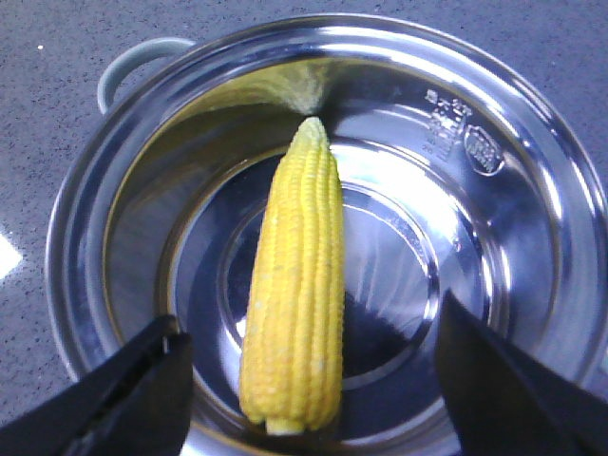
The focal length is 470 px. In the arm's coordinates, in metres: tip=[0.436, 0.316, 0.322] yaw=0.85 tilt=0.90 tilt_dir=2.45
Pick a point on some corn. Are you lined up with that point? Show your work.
Corn: pixel (290, 387)
Going straight down, the gripper lands at: (324, 409)
Offset right in the image ≈ -0.014 m
Offset up in the image ≈ 0.008 m
Image right, in the arm's axes = (cos(yaw), sin(yaw)) = (cos(0.85), sin(0.85)) = (0.660, 0.751)
Image up, in the arm's axes = (-sin(yaw), cos(yaw)) = (-0.751, 0.660)
Move = offset right * image right + offset up * image up = -0.014 * (0.660, 0.751) + 0.008 * (-0.751, 0.660) = (-0.015, -0.005) m
Goal = tip + move = (0.436, 0.316) + (-0.015, -0.005) = (0.421, 0.311) m
Length of the move = sqrt((-0.015)^2 + (-0.005)^2) = 0.016 m
Lined up (within 0.02 m)? 0.016 < 0.02, so yes
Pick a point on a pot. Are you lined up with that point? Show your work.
Pot: pixel (473, 197)
Going straight down, the gripper lands at: (324, 409)
Offset right in the image ≈ 0.086 m
Offset up in the image ≈ 0.109 m
Image right, in the arm's axes = (cos(yaw), sin(yaw)) = (cos(0.85), sin(0.85)) = (0.660, 0.751)
Image up, in the arm's axes = (-sin(yaw), cos(yaw)) = (-0.751, 0.660)
Move = offset right * image right + offset up * image up = 0.086 * (0.660, 0.751) + 0.109 * (-0.751, 0.660) = (-0.025, 0.137) m
Goal = tip + move = (0.436, 0.316) + (-0.025, 0.137) = (0.411, 0.453) m
Length of the move = sqrt((-0.025)^2 + 0.137^2) = 0.139 m
Lined up (within 0.02 m)? 0.139 >= 0.02, so no
